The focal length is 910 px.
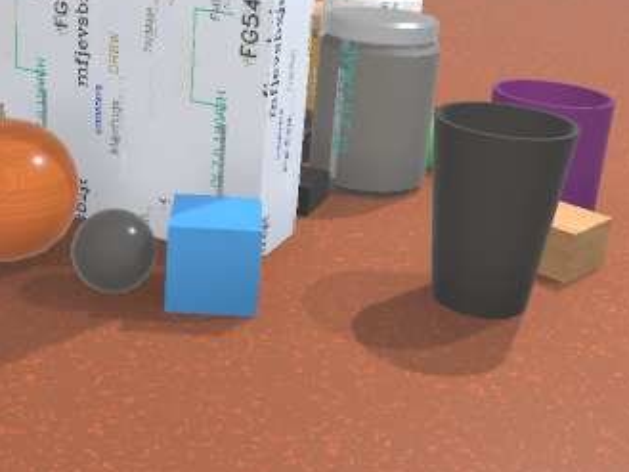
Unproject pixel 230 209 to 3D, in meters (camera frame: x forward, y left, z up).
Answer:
(0.460, 0.043, 0.014)

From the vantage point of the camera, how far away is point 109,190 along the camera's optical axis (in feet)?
1.750

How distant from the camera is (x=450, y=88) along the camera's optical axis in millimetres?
967

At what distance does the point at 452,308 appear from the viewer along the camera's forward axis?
482mm

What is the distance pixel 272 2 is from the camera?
456 millimetres

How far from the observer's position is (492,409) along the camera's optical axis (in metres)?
0.399

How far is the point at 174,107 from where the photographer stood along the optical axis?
498 millimetres

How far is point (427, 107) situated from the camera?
0.621 m

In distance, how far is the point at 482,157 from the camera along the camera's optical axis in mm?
438

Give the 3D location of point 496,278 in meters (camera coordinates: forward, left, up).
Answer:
(0.466, -0.090, -0.020)

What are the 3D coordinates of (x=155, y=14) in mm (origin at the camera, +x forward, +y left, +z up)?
(483, 86, 121)

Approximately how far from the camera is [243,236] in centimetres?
43.7
